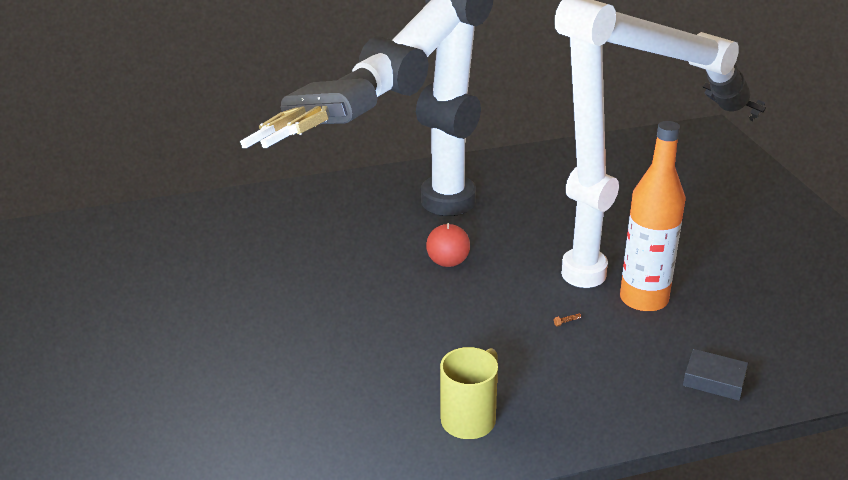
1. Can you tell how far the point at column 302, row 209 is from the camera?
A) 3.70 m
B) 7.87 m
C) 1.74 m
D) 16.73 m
C) 1.74 m
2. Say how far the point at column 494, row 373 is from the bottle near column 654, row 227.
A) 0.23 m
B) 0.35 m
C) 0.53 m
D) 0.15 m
B) 0.35 m
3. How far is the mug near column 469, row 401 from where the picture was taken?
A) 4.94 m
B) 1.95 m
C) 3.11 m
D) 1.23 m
D) 1.23 m
